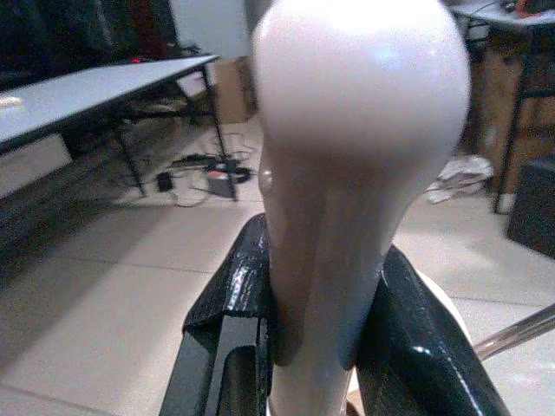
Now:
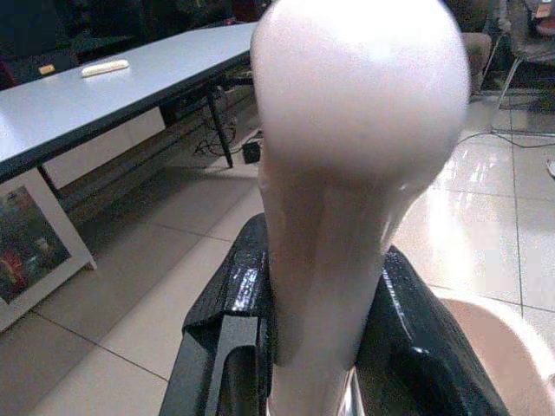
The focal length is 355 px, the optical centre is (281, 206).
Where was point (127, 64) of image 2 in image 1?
[21, 101]
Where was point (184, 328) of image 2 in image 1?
on the gripper
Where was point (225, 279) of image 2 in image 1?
on the gripper
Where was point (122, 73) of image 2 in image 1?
[17, 109]
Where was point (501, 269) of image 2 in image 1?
hidden
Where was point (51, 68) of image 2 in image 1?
out of view
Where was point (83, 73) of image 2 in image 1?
out of view
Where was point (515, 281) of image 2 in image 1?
hidden
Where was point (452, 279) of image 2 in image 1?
hidden
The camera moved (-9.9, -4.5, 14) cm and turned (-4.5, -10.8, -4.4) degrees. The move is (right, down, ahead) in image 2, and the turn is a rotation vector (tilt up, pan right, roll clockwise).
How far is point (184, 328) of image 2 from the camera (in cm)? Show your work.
Match in image 1: it moves with the camera, so can't triangulate
Depth ≈ 6.5 cm
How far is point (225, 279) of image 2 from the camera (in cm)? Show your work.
Match in image 1: it moves with the camera, so can't triangulate
Depth ≈ 6.6 cm
